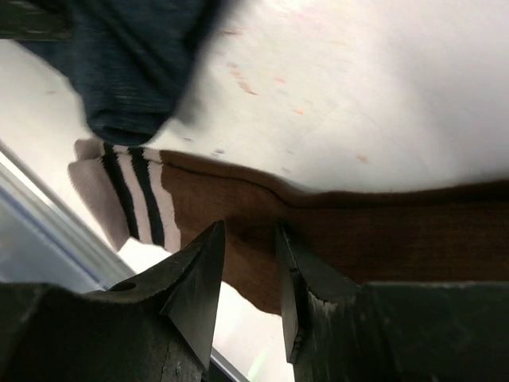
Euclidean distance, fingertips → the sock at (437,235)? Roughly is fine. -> 8cm
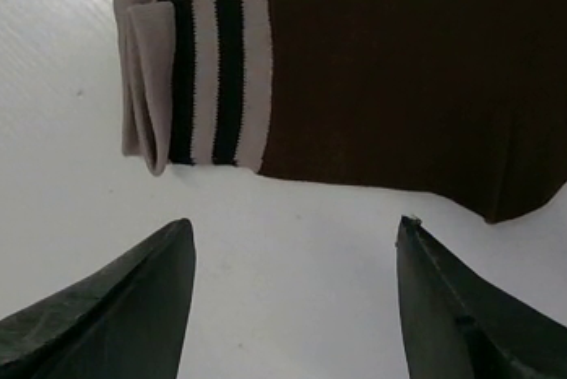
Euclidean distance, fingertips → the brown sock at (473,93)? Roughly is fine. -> 14cm
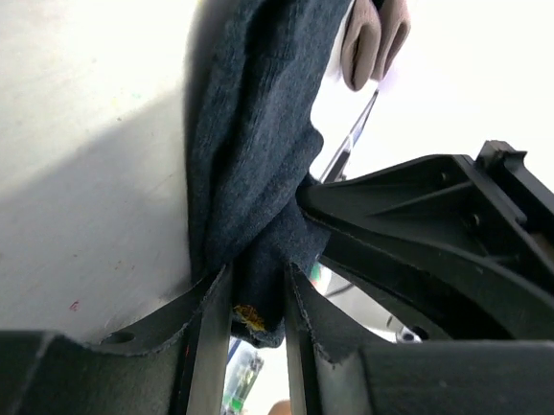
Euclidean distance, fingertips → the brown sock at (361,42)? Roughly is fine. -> 13cm
